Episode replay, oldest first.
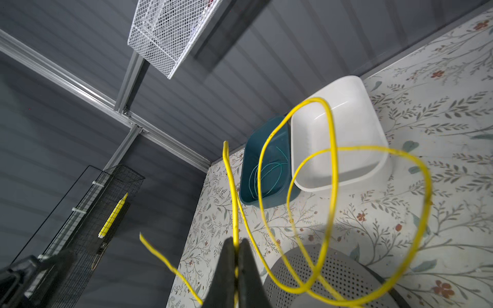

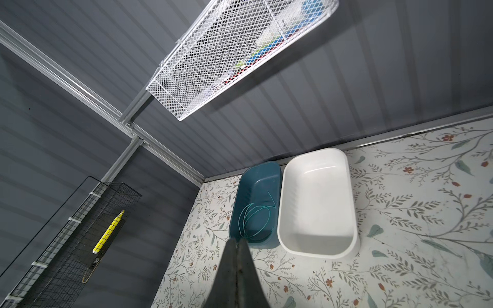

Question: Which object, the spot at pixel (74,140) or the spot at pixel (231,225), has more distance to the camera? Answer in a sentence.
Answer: I'd go with the spot at pixel (74,140).

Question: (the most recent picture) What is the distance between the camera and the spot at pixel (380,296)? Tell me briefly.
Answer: Maybe 290 millimeters.

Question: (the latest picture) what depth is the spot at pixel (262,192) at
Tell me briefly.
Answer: Close to 593 millimeters.

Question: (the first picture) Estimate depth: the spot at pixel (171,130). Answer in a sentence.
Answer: The camera is 795 millimeters from the spot at pixel (171,130).

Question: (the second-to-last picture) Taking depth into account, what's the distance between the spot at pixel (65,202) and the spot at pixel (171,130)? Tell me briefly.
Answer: Roughly 421 millimeters in a straight line.

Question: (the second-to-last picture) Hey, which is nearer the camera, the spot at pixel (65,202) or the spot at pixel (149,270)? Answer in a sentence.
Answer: Pretty sure it's the spot at pixel (65,202).

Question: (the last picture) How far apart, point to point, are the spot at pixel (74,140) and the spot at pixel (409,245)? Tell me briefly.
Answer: 979 millimeters or so.

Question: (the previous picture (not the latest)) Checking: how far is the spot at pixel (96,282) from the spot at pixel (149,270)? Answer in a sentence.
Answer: I get 154 millimeters.

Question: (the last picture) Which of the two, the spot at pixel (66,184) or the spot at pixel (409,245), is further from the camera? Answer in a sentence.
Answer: The spot at pixel (66,184) is further away.

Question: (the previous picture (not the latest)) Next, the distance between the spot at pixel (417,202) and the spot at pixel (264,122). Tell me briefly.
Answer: Estimated: 465 millimeters.

